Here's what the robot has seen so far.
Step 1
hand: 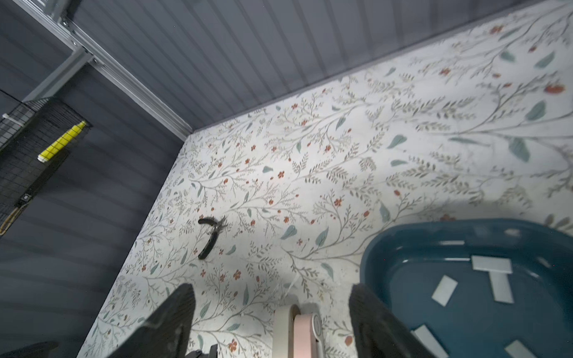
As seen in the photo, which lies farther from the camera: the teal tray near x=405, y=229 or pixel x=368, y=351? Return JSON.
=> {"estimate": "teal tray near x=405, y=229"}
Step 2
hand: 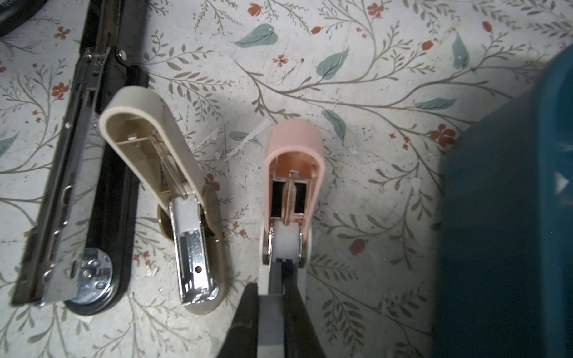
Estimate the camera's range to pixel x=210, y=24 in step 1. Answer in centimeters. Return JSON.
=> {"estimate_cm": 50}
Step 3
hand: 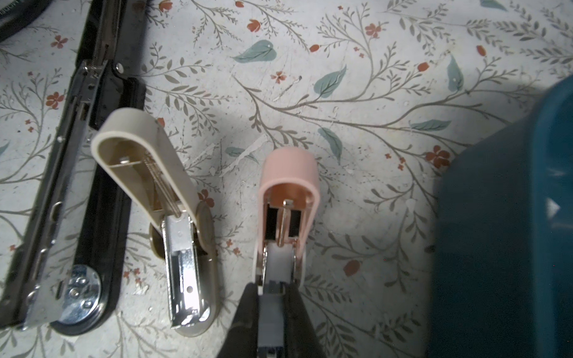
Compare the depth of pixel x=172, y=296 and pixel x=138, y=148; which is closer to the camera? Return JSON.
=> {"estimate": "pixel x=138, y=148"}
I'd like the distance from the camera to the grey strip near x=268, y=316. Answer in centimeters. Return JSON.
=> {"estimate_cm": 8}
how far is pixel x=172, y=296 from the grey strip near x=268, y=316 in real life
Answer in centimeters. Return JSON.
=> {"estimate_cm": 6}
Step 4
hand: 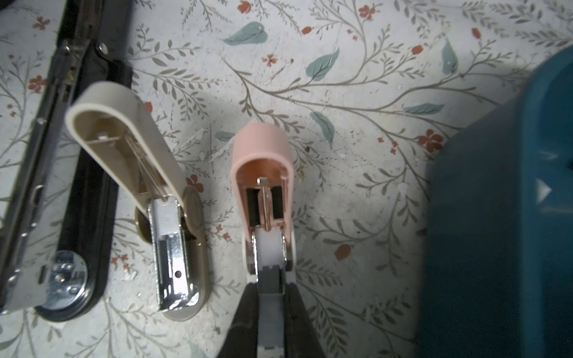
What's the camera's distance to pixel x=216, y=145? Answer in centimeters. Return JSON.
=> {"estimate_cm": 14}
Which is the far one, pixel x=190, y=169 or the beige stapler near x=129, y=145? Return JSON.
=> {"estimate": "pixel x=190, y=169"}
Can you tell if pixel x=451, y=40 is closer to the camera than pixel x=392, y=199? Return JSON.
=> {"estimate": false}
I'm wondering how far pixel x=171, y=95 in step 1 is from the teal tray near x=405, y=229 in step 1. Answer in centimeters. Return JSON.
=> {"estimate_cm": 80}
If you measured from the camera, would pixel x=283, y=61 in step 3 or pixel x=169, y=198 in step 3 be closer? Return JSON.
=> {"estimate": "pixel x=169, y=198 in step 3"}
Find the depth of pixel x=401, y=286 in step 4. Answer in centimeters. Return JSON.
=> {"estimate_cm": 13}
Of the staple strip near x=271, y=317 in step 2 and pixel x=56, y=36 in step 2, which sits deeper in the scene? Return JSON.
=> {"estimate": "pixel x=56, y=36 in step 2"}
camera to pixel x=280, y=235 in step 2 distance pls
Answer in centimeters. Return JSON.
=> {"estimate_cm": 11}
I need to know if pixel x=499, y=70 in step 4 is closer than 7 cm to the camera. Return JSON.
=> {"estimate": false}
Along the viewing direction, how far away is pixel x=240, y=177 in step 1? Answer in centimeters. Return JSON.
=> {"estimate_cm": 51}
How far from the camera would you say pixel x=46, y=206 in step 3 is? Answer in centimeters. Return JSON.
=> {"estimate_cm": 10}
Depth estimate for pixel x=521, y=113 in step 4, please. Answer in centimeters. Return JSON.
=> {"estimate_cm": 8}
